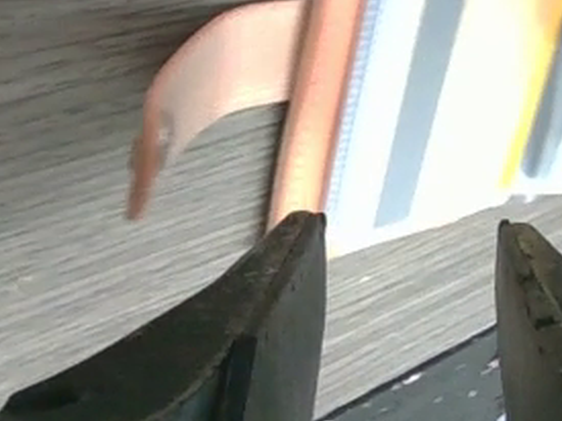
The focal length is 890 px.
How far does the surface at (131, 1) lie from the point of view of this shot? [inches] Around 5.7 inches.
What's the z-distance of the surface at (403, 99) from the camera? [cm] Its depth is about 18.0 centimetres.
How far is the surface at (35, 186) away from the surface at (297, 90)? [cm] Just about 5.0 centimetres.
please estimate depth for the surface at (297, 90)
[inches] 6.7 inches, roughly.
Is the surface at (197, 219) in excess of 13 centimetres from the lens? yes
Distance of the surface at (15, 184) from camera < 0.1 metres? no
